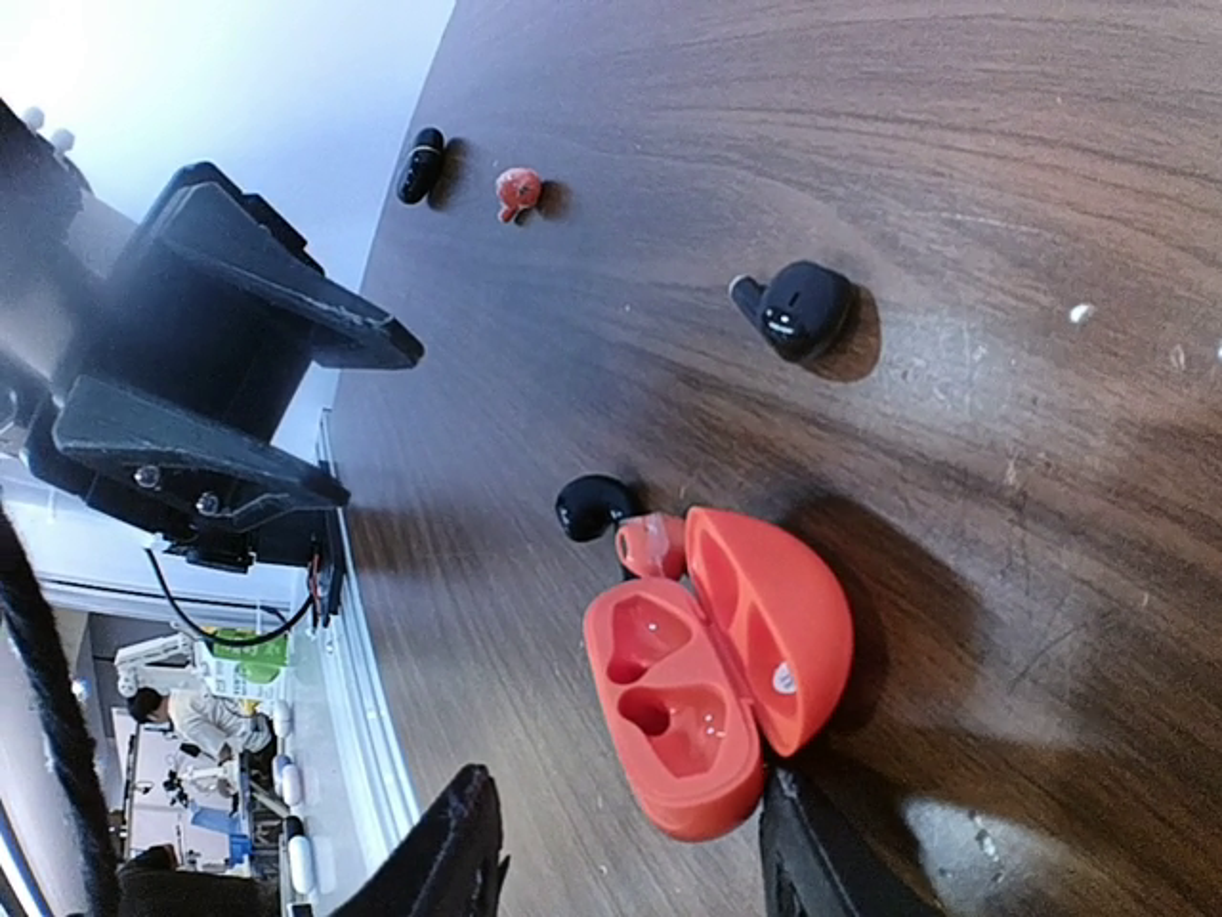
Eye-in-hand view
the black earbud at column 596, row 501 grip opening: 1.8 cm
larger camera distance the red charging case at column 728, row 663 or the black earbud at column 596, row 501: The black earbud
